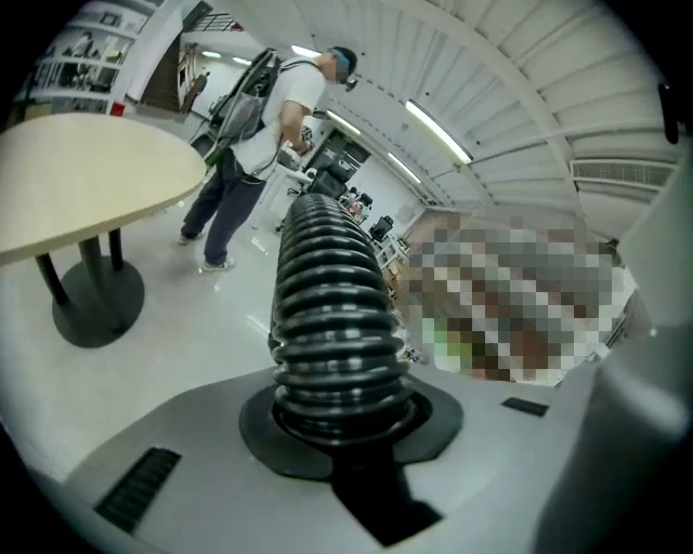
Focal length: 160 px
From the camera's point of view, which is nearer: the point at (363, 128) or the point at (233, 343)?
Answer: the point at (233, 343)
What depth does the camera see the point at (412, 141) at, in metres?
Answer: 3.17 m
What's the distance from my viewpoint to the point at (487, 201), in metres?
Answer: 2.54 m
